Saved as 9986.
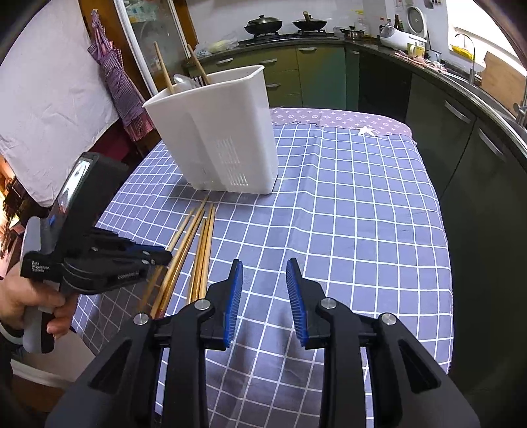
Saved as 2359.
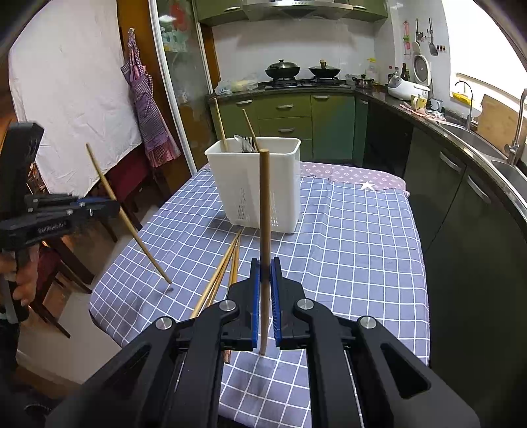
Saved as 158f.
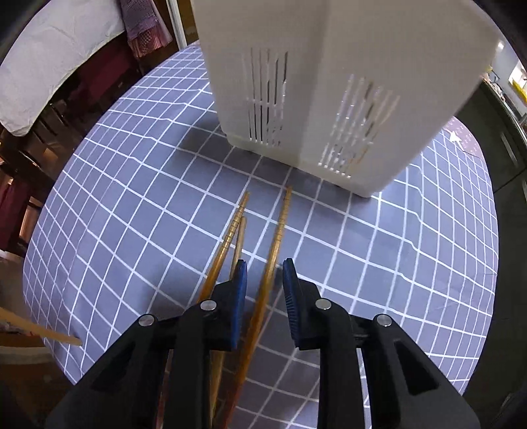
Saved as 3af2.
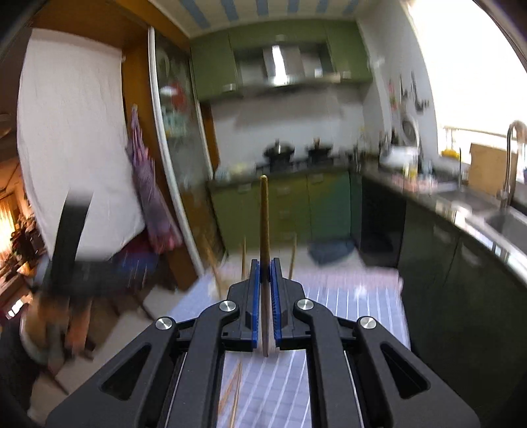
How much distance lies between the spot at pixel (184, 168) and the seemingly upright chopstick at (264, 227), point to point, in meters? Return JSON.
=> {"answer_m": 1.49}
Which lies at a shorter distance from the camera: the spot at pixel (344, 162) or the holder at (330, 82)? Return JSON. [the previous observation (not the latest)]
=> {"answer": "holder at (330, 82)"}
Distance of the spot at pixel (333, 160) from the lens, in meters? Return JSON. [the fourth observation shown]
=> {"answer_m": 1.83}
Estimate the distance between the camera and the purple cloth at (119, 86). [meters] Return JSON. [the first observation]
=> {"answer_m": 0.77}
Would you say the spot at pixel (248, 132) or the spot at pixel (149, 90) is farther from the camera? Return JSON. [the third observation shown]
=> {"answer": "spot at pixel (149, 90)"}
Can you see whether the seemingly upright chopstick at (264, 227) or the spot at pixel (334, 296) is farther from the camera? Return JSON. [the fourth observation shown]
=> {"answer": "spot at pixel (334, 296)"}
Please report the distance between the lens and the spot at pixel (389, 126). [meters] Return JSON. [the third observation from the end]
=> {"answer_m": 0.96}
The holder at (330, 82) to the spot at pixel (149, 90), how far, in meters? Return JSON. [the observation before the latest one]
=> {"answer_m": 0.26}
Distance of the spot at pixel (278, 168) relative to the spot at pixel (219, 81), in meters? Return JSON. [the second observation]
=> {"answer_m": 1.97}
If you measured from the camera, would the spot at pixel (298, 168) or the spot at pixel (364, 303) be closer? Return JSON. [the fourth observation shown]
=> {"answer": "spot at pixel (364, 303)"}
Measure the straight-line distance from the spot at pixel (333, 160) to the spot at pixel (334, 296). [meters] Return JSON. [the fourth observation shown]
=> {"answer_m": 1.64}
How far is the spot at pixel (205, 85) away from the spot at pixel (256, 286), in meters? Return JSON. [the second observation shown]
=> {"answer_m": 1.96}
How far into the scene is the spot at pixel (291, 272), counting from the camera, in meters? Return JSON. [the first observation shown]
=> {"answer_m": 0.11}
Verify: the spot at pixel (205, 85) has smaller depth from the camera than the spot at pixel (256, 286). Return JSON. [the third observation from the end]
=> {"answer": false}
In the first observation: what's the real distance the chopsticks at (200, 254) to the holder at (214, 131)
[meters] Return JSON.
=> {"answer_m": 0.14}
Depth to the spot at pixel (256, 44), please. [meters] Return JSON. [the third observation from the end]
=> {"answer_m": 1.52}
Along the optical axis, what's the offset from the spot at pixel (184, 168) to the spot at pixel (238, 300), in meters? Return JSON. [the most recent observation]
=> {"answer_m": -1.33}
